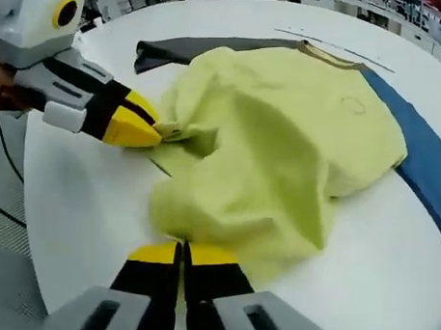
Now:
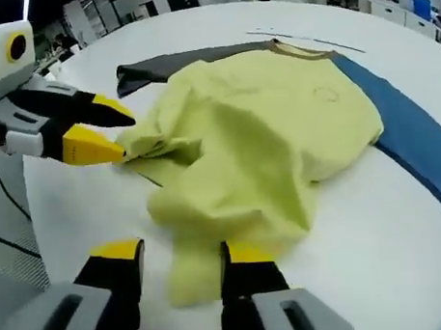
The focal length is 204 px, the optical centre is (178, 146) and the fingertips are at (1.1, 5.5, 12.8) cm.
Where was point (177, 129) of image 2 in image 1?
[195, 115]
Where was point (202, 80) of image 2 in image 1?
[227, 67]
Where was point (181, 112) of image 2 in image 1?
[202, 97]
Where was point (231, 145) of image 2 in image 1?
[248, 139]
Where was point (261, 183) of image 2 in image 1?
[277, 188]
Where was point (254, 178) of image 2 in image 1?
[270, 180]
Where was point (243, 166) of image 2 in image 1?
[259, 165]
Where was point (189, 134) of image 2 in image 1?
[206, 121]
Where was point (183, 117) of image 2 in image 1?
[203, 103]
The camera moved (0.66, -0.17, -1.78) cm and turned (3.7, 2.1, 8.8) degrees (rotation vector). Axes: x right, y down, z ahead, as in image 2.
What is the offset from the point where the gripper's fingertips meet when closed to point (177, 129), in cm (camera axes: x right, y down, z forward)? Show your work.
Match in image 1: (195, 115)
Lens distortion: small
With the camera's turn undone = (195, 115) rotated by (-3.7, -2.1, -8.8) degrees = (184, 127)
Disparity in x = 184 - 177 = 7 px, too small to triangulate
Depth: about 20.1 cm
Right of the camera = (x - centre x) * depth / focal length = (177 - 178) * 20.1 / 204 = -0.1 cm
Down from the camera = (y - centre y) * depth / focal length = (129 - 146) * 20.1 / 204 = -1.7 cm
From the fingertips = (right, down, depth) - fingertips = (-0.1, -1.7, 20.1) - (1.1, 5.5, 12.8) = (-1.2, -7.2, 7.3) cm
Would closing now pinch that exact spot? no
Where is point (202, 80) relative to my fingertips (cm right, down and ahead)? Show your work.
Match in image 1: (227, 67)
Lens distortion: small
With the camera's turn undone = (227, 67) rotated by (-3.7, -2.1, -8.8) degrees = (207, 76)
Disparity in x = 207 - 202 = 5 px, too small to triangulate
Depth: about 27.3 cm
Right of the camera: about 3.4 cm
Down from the camera: about -9.2 cm
From the fingertips = (right, down, depth) - fingertips = (3.4, -9.2, 27.3) - (1.1, 5.5, 12.8) = (2.3, -14.7, 14.5) cm
Would closing now pinch that exact spot? no
